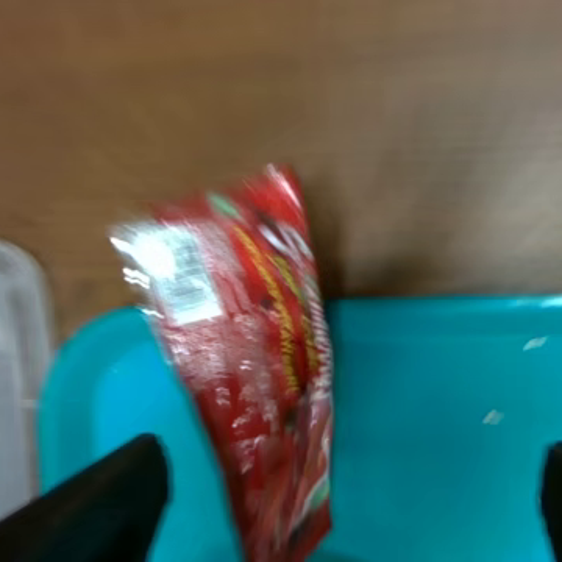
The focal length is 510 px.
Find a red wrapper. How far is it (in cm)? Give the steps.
Location: (220, 266)
Edges: (199, 197), (328, 528)
Apparent span = √((328 − 199)² + (528 − 197)²) = 355 px
Actual span ≈ 12.4 cm
Depth = focal length × actual span ÷ apparent span = 510 × 12.4 ÷ 355 = 17.8 cm
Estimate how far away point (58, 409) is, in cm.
20.6
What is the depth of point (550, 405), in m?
0.18
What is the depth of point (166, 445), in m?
0.21
